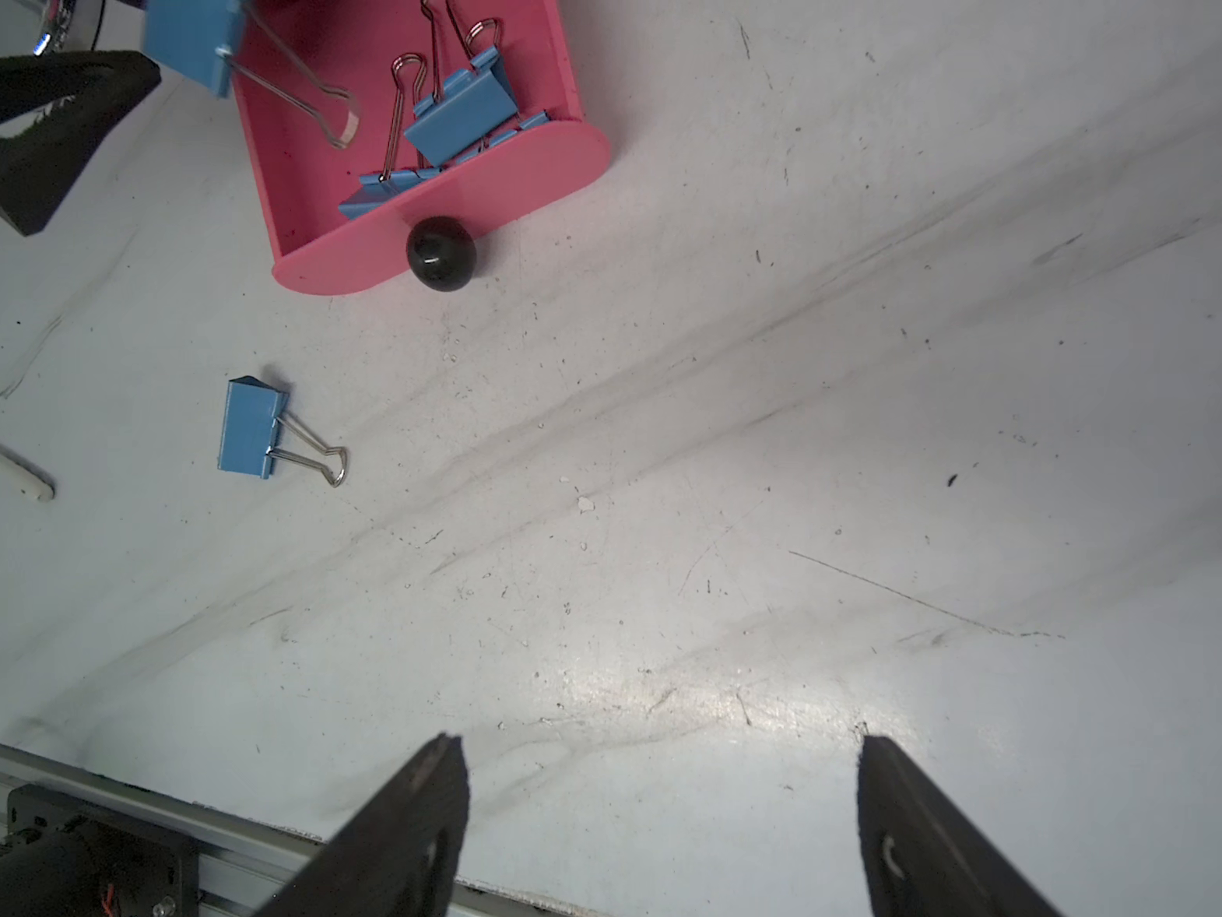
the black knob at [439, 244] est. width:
0.029 m
